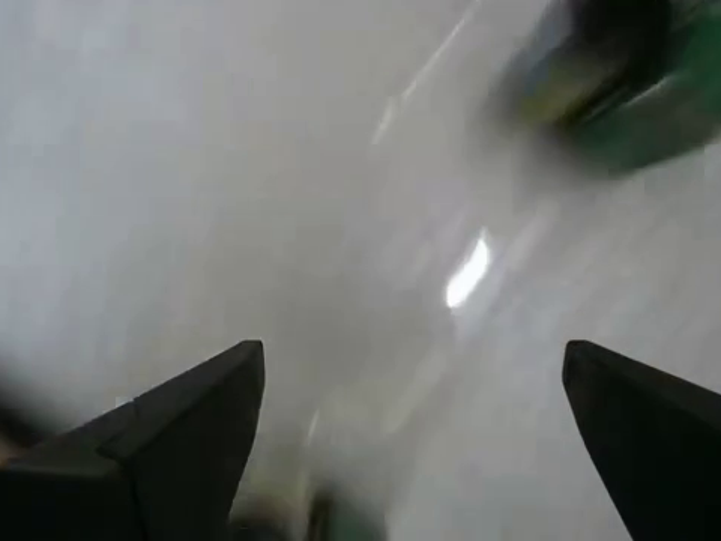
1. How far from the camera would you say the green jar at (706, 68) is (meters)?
0.169
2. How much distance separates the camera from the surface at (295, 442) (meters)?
0.271
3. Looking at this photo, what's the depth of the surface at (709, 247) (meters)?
0.275
